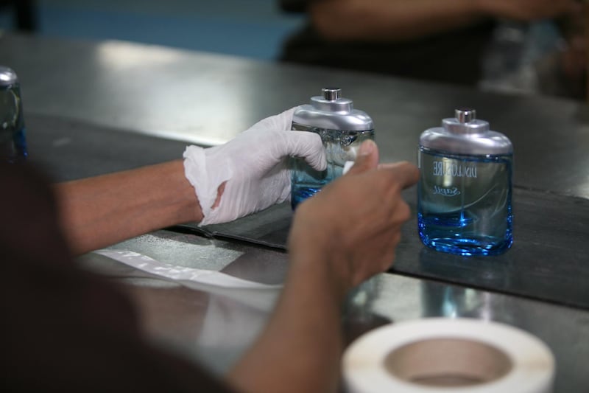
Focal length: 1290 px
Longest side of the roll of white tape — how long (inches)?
5.2
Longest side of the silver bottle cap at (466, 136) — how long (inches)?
2.6
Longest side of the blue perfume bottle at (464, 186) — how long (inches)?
4.4
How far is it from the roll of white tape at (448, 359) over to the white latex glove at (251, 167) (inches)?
12.5
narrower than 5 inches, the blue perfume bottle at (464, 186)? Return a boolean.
true
